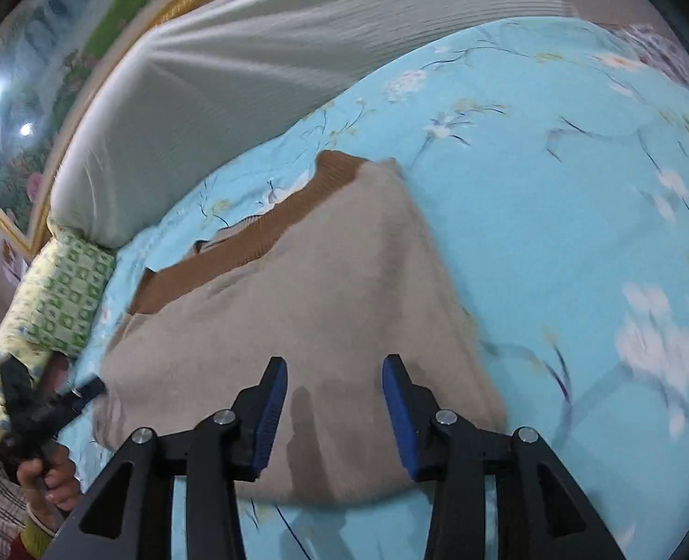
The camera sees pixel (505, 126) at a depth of twenty centimetres.
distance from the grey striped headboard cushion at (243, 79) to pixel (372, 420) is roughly fifty-four centimetres
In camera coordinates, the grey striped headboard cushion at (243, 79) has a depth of thirty-nine centimetres.
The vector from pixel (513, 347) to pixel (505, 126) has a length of twenty centimetres.
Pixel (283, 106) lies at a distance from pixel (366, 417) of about fifty-one centimetres.
